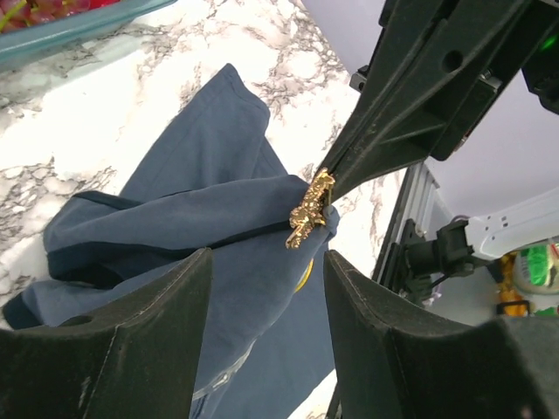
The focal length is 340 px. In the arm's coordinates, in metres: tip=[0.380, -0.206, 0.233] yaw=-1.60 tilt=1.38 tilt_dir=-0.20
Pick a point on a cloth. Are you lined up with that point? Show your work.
Cloth: at (220, 189)
Spot straight below the gripper: (110, 314)
Gap right in the picture ≈ -0.005 m (measured in the arm's xy plane; from this camera angle, the point appears right of the landing spot)
Gap up in the picture ≈ 0.047 m
Picture right, in the arm's axes = (cos(yaw), sin(yaw)) = (cos(-1.60), sin(-1.60)) = (-0.029, -1.000)
Picture up, in the arm's axes = (-sin(yaw), cos(yaw)) = (1.000, -0.029)
Move = gap right * picture right + gap up * picture up = -0.005 * (-0.029, -1.000) + 0.047 * (1.000, -0.029) = (0.047, 0.004) m
Target = tip + move = (0.380, -0.206) + (0.047, 0.004) = (0.427, -0.202) m
Distance to move = sqrt(0.047^2 + 0.004^2) = 0.047 m
Lined up (within 0.02 m)? 0.047 >= 0.02, so no
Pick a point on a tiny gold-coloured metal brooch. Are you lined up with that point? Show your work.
Tiny gold-coloured metal brooch: at (307, 216)
Spot straight below the gripper: (110, 314)
Gap right in the picture ≈ 0.009 m
Gap up in the picture ≈ 0.016 m
Picture right, in the arm's axes = (cos(yaw), sin(yaw)) = (cos(-1.60), sin(-1.60)) = (-0.029, -1.000)
Picture up, in the arm's axes = (-sin(yaw), cos(yaw)) = (1.000, -0.029)
Move = gap right * picture right + gap up * picture up = 0.009 * (-0.029, -1.000) + 0.016 * (1.000, -0.029) = (0.016, -0.009) m
Target = tip + move = (0.380, -0.206) + (0.016, -0.009) = (0.396, -0.215) m
Distance to move = sqrt(0.016^2 + (-0.009)^2) = 0.018 m
Lined up (within 0.02 m)? 0.018 < 0.02, so yes
